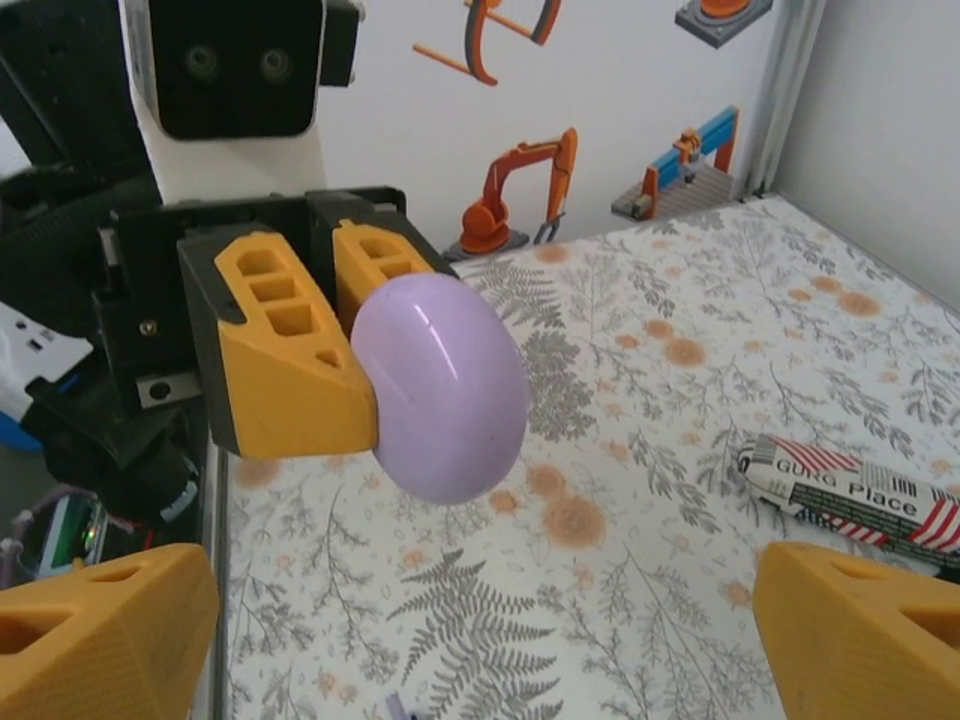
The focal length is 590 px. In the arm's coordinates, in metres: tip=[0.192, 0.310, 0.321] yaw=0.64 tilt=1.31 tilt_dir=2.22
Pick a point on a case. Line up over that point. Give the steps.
Case: pixel (443, 389)
Going straight down, the gripper lands: below the image
Error right in the image ≈ -0.008 m
Error up in the image ≈ 0.032 m
Image right, in the arm's axes = (cos(yaw), sin(yaw)) = (cos(0.64), sin(0.64)) = (0.802, 0.597)
Image up, in the arm's axes = (-sin(yaw), cos(yaw)) = (-0.597, 0.802)
Move = error right × image right + error up × image up = -0.008 × (0.802, 0.597) + 0.032 × (-0.597, 0.802) = (-0.026, 0.021) m
Goal = tip + move = (0.192, 0.310) + (-0.026, 0.021) = (0.166, 0.331) m
Length of the move = √((-0.026)² + 0.021²) = 0.033 m
Lined up before moving (within 0.02 m)? 0.033 ≥ 0.02, so no
